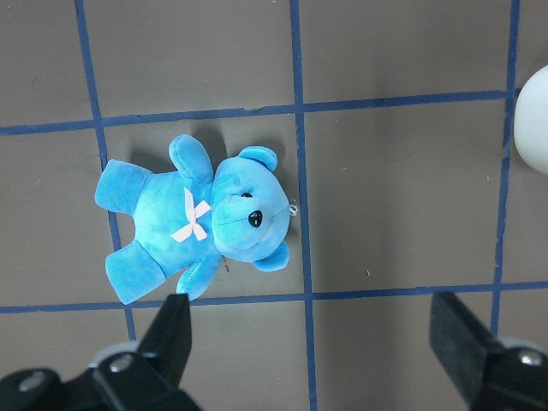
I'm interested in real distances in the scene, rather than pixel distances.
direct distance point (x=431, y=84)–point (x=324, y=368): 36.9 centimetres
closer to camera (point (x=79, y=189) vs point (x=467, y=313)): Point (x=467, y=313)
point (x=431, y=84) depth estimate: 44.5 centimetres
